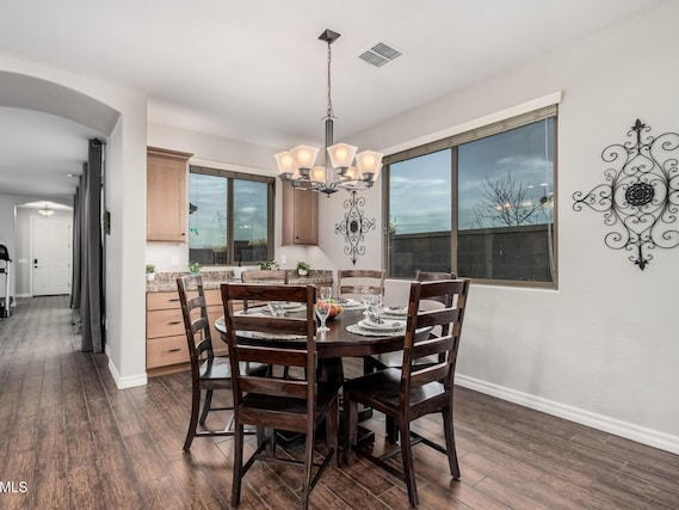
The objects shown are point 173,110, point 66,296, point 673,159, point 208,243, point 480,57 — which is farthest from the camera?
point 66,296

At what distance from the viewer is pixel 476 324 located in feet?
11.1

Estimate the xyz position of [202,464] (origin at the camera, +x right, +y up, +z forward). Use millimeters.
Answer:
(-790, -1198, 2024)

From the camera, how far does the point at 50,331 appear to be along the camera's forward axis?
18.0 ft

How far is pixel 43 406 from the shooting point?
2.76 m

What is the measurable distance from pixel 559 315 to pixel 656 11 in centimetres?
211

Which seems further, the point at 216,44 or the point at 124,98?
the point at 124,98

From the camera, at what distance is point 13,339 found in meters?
4.90

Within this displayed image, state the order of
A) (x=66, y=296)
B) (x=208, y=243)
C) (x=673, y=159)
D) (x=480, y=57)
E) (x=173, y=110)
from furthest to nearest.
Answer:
1. (x=66, y=296)
2. (x=208, y=243)
3. (x=173, y=110)
4. (x=480, y=57)
5. (x=673, y=159)

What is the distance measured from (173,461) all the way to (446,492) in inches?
59.7

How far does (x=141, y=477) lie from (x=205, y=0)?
279 centimetres

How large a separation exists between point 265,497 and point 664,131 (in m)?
3.19

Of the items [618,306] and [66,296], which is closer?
[618,306]

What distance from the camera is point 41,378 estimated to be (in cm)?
340

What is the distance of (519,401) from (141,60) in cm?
415

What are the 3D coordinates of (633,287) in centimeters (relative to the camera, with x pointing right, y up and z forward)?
(196, -22, 249)

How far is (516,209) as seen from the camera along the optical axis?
3.20 metres

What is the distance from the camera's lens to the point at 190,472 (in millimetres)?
1939

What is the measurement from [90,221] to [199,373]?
11.3ft

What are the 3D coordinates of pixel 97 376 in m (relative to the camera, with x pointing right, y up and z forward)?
(-2.44, -1.22, 3.50)

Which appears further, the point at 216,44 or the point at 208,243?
the point at 208,243

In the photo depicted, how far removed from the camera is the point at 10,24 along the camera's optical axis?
2346 mm

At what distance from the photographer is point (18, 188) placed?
7.40 metres
